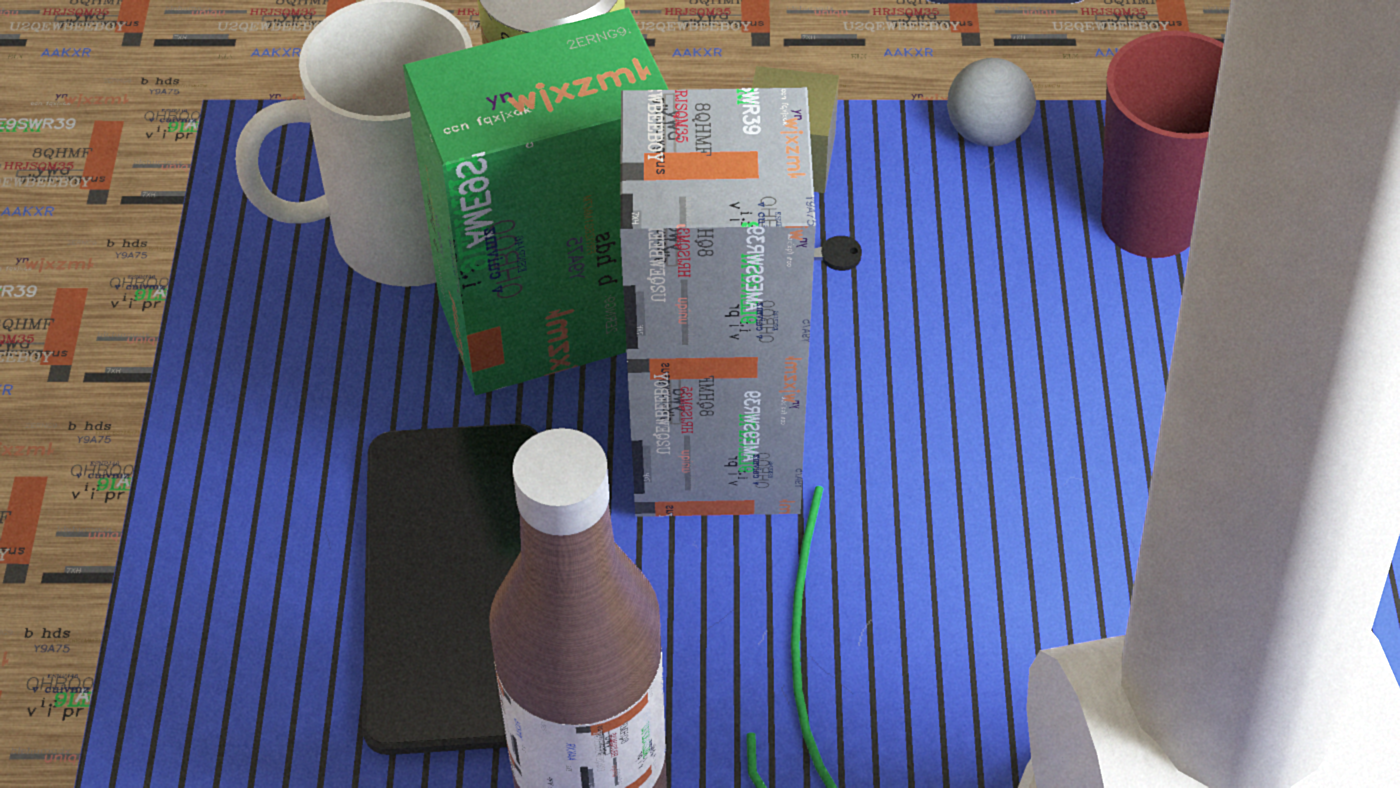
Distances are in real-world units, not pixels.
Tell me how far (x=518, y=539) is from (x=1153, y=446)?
28.4 centimetres

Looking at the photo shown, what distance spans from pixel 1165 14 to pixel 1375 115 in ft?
6.212

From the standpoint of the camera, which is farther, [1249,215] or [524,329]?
[524,329]

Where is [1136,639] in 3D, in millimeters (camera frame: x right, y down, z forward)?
(144, 81, 753)

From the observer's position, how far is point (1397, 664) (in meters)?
0.946

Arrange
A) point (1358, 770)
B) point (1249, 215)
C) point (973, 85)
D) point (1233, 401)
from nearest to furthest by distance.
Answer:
1. point (1249, 215)
2. point (1233, 401)
3. point (1358, 770)
4. point (973, 85)

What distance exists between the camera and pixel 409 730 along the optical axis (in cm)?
92.1

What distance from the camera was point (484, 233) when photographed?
0.947 metres

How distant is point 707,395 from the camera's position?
921mm

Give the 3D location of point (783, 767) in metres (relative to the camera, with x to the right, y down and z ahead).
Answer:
(0.034, 0.151, 0.919)

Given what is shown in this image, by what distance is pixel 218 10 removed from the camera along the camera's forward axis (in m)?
2.403

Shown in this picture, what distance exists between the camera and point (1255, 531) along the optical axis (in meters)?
0.670

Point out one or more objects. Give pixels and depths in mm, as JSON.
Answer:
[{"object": "key", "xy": [839, 253], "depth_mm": 1076}, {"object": "cup", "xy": [1151, 156], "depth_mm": 1013}]

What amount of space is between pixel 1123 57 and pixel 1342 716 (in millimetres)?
372

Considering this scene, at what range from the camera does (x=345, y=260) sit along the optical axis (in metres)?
1.078

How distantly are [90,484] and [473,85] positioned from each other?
121.7 cm

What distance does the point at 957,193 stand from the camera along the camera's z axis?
1.102m
